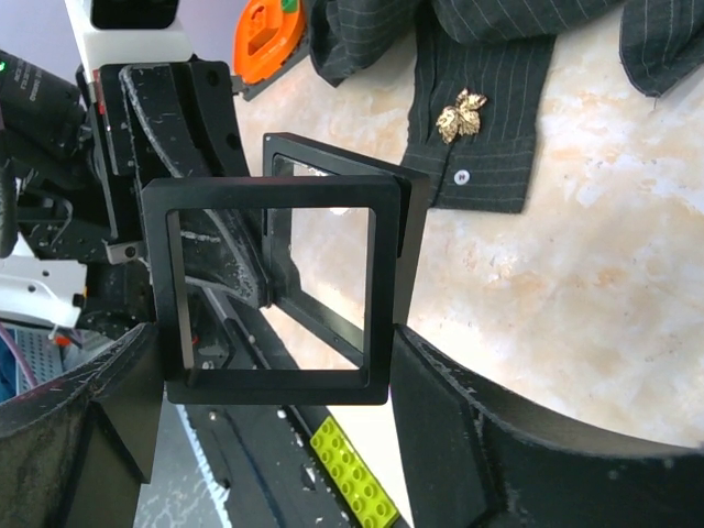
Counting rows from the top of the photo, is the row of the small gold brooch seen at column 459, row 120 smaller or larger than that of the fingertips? smaller
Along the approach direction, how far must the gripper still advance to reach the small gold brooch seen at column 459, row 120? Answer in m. 0.250
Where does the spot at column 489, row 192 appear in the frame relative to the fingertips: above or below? above
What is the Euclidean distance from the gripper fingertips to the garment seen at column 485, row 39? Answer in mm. 290
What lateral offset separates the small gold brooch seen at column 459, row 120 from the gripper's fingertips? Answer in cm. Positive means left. -13.9
